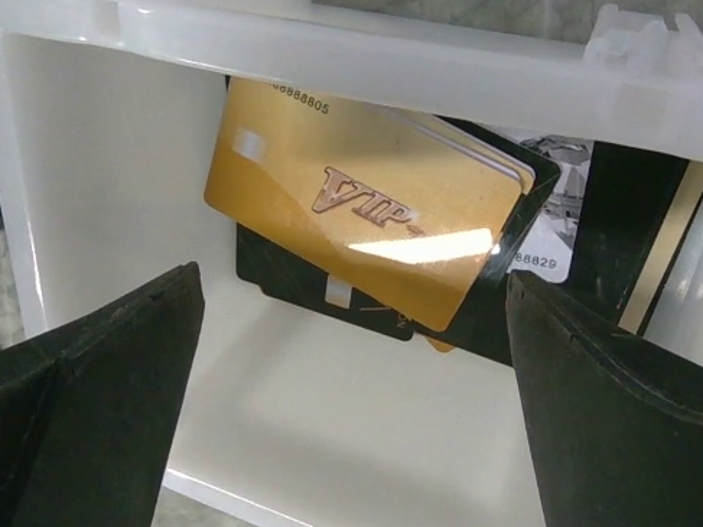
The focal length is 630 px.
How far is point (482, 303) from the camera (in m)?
0.19
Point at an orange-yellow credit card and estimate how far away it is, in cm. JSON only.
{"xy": [335, 176], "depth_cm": 18.2}
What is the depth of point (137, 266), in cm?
17.3
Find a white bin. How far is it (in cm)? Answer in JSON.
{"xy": [348, 443], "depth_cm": 18.4}
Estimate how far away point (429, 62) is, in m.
0.09
